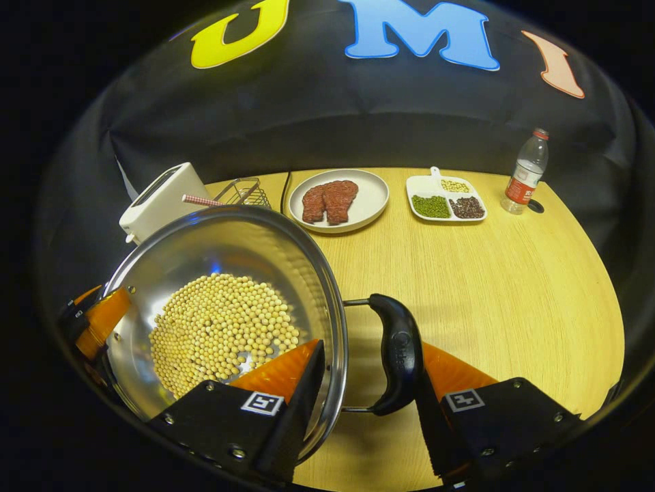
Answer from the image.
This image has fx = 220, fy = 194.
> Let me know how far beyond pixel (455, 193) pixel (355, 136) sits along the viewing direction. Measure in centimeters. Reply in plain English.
It's 7.0 cm deeper.
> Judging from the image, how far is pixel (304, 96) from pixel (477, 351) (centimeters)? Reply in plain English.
~62.7 cm
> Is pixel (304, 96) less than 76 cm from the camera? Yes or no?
Yes
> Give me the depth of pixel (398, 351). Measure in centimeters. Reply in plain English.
It's 9.0 cm away.
